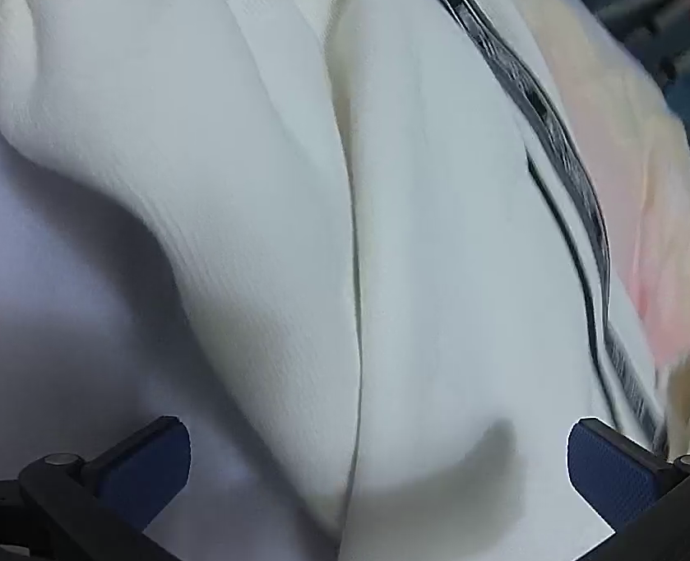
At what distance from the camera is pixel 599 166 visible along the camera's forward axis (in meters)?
0.409

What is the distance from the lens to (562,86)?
1.376 ft

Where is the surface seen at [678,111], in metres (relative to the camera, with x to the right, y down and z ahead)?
(0.828, -0.425, 1.338)

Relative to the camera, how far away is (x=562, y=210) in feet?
0.806

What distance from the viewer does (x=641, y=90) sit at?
0.512 metres

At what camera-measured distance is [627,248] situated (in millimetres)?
403

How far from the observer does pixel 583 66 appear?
1.480 ft

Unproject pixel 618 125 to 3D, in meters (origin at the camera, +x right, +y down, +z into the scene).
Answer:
(0.219, -0.125, 0.450)

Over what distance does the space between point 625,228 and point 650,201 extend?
0.059 m

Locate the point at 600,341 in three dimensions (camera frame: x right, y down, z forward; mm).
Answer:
(118, 29, 267)

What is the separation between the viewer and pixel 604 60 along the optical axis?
1.569 feet

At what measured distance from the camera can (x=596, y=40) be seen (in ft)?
1.615

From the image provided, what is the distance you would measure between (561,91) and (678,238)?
0.163 m

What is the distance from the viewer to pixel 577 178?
0.830ft
